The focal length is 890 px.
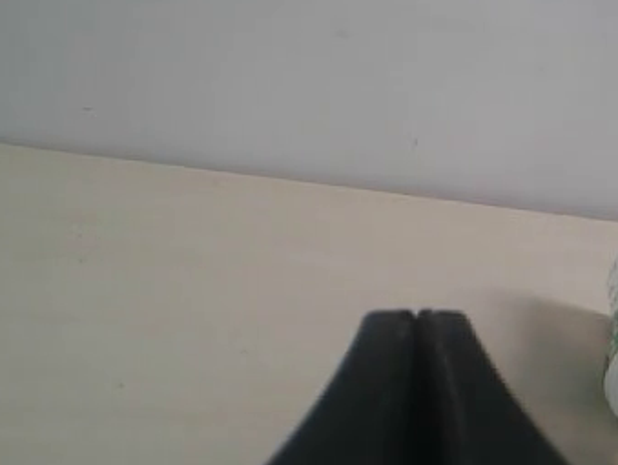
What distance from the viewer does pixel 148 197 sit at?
65.6cm

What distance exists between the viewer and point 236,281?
1.886 ft

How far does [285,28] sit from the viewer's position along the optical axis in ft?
2.19

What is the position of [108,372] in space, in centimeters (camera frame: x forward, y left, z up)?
(48.2, 10.0, -7.0)

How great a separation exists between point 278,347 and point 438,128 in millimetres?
275

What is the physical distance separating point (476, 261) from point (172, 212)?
8.67 inches

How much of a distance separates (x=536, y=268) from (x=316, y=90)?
0.714ft

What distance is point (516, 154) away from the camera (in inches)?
29.04

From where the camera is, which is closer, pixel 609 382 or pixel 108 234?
pixel 609 382

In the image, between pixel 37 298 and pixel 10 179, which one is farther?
pixel 10 179

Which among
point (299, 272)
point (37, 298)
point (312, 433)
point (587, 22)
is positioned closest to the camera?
point (312, 433)

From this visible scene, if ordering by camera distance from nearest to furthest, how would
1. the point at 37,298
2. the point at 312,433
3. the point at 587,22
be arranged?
1. the point at 312,433
2. the point at 37,298
3. the point at 587,22

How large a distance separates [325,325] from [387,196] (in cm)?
20.7

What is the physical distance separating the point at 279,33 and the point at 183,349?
270 mm

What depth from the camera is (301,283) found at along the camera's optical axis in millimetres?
586

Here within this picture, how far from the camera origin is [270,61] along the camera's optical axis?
0.68 meters

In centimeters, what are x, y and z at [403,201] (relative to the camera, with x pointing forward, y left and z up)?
(72.4, -7.6, 2.5)

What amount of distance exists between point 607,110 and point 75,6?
0.42 metres

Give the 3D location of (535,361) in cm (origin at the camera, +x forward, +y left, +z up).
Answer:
(55.1, -13.9, -8.0)

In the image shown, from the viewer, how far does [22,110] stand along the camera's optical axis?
691 mm

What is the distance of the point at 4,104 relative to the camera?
2.258 feet

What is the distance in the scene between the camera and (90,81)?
68.2 cm

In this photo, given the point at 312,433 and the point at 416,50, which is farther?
the point at 416,50
